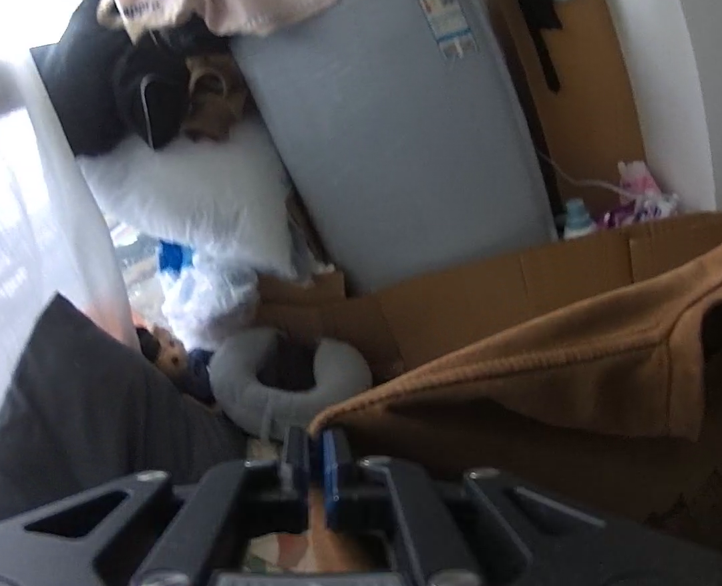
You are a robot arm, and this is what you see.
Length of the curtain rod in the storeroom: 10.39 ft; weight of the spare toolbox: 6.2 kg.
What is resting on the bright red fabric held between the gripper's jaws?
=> The fabric held between the jaws is brown rather than bright red.
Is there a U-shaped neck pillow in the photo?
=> Yes, a U-shaped neck pillow is visible.
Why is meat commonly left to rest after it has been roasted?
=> Resting allows the juices to settle, so that less liquid is lost when the meat is carved.
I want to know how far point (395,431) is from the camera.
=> 15.0 cm
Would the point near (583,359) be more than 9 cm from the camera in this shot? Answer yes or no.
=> yes
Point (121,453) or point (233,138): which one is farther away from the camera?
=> point (233,138)
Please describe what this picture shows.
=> A gripper holds a piece of brown fabric in a cluttered room, with a cardboard box, pillows, a plush toy and a large grey appliance-like object beyond it.
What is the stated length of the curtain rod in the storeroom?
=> 10.39 ft
